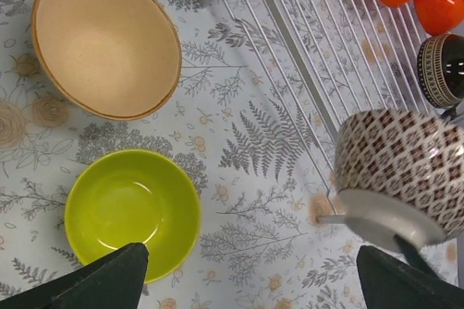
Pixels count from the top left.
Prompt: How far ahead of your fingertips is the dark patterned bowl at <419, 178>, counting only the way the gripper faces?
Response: 6.2 cm

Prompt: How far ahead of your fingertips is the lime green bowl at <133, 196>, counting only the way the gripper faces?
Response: 14.3 cm

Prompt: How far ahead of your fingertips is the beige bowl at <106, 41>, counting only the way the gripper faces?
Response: 23.7 cm

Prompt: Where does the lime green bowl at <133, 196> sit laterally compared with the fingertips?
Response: 11.2 cm left

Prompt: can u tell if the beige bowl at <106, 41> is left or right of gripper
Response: left

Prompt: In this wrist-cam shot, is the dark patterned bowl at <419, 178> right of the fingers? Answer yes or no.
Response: yes

